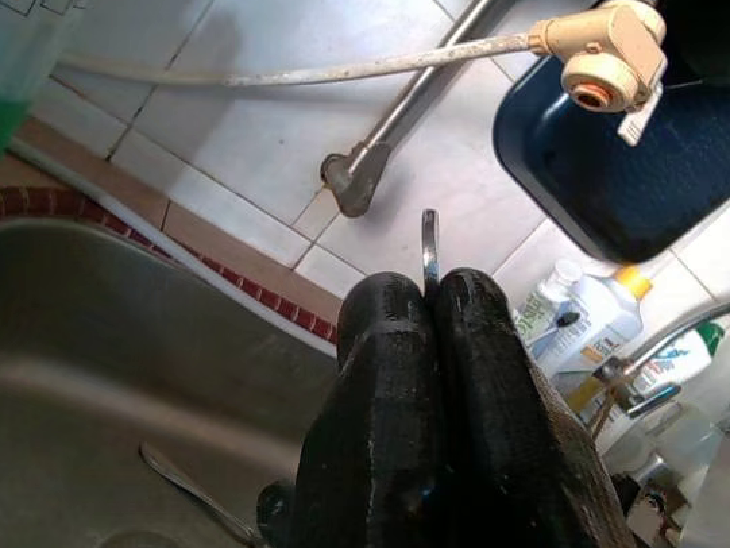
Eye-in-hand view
The spoon at x=207, y=500 vs the spot at x=543, y=49: how much deeper into the scene is the first?
(A) 13.9 cm
(B) 7.4 cm
(A) 13.9 cm
The spot at x=53, y=421 vs the spot at x=494, y=386: how much deeper into the scene is the first?
(A) 52.3 cm
(B) 34.2 cm
(B) 34.2 cm
Let me know whether the spot at x=205, y=81 is farther from the camera than 20 cm.
(A) Yes
(B) No
(A) Yes
Depth estimate for the spot at x=147, y=88, please.
(A) 29.9 cm
(B) 42.1 cm
(C) 83.3 cm
(D) 59.2 cm
(B) 42.1 cm
